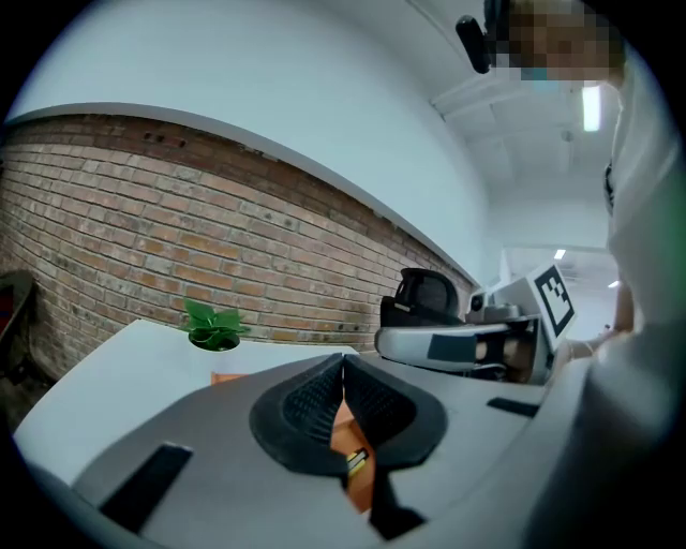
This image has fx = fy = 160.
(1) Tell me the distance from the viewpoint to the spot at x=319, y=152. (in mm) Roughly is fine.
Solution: 541 mm
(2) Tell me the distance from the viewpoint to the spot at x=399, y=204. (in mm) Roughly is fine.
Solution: 796 mm
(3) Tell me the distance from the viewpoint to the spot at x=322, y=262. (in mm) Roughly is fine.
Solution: 745 mm
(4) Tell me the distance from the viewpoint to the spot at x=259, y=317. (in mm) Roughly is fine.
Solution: 619 mm
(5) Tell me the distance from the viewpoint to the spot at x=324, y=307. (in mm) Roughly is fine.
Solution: 774 mm
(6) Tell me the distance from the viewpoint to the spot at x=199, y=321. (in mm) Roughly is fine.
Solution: 245 mm
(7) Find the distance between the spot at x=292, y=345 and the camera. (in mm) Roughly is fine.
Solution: 557 mm
